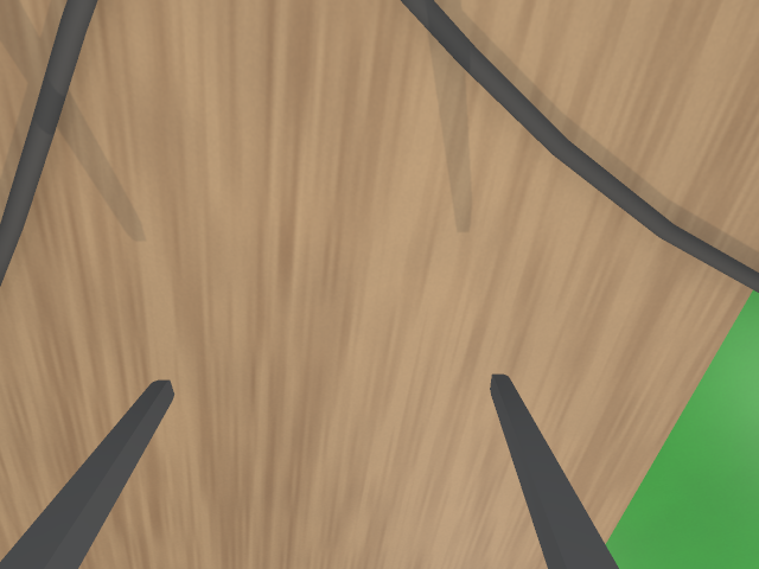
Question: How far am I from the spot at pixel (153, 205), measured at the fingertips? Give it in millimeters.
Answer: 52 mm

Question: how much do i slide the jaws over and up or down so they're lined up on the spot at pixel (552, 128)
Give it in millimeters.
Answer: 42 mm to the right; 47 mm up

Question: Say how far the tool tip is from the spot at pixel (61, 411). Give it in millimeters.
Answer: 79 mm

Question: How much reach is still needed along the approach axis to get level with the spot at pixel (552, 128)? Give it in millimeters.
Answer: 16 mm

